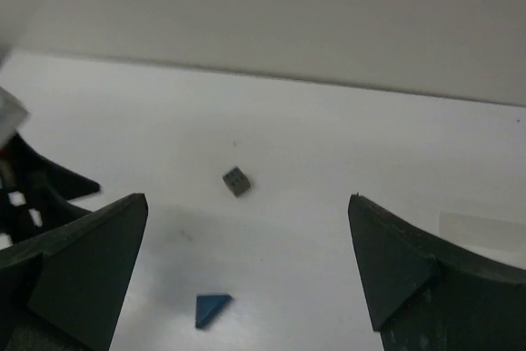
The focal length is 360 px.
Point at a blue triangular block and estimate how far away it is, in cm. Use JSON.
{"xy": [210, 305], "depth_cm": 44.6}
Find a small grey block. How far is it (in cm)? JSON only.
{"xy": [236, 180], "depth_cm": 52.8}
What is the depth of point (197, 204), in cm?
54.9
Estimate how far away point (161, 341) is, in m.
0.462
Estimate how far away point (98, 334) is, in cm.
10.7
